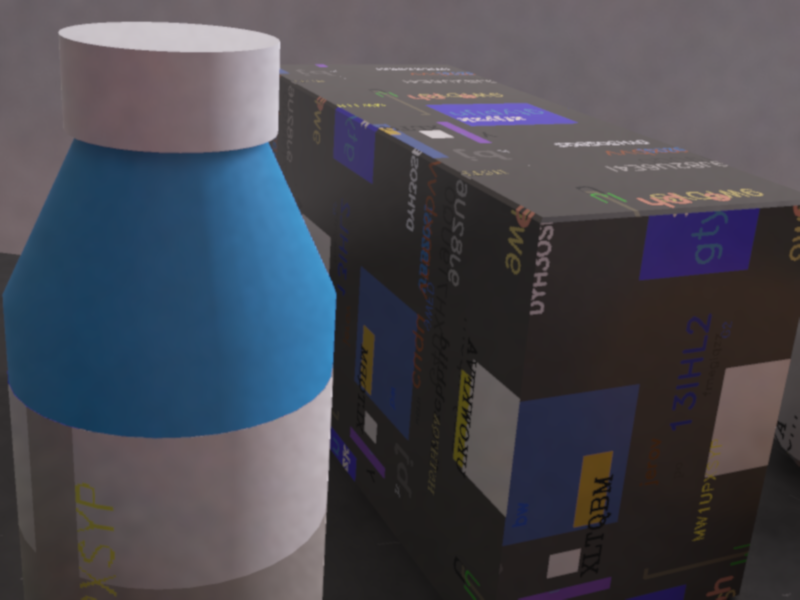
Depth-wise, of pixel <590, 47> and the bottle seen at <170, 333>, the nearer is the bottle seen at <170, 333>.
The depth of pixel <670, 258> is 7.6 inches.
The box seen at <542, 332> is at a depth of 7.4 inches.
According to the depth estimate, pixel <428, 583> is 9.3 inches from the camera.
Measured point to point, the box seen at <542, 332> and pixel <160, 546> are 3.0 inches apart.
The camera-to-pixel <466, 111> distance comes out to 10.5 inches.
